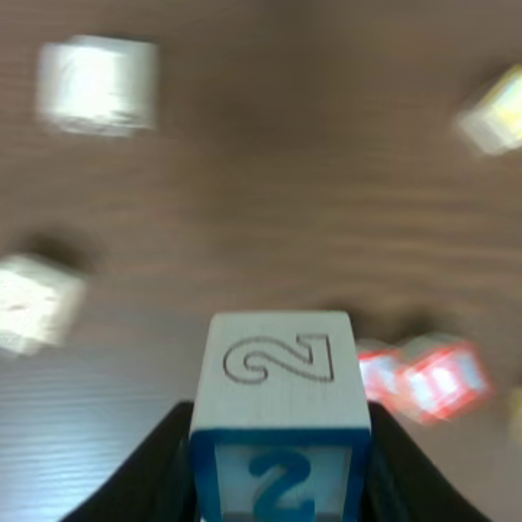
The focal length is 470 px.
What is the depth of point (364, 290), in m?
0.254
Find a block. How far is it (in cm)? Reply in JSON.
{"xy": [282, 419], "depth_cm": 7.7}
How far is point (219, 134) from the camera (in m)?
0.241
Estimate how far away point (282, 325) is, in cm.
9.8
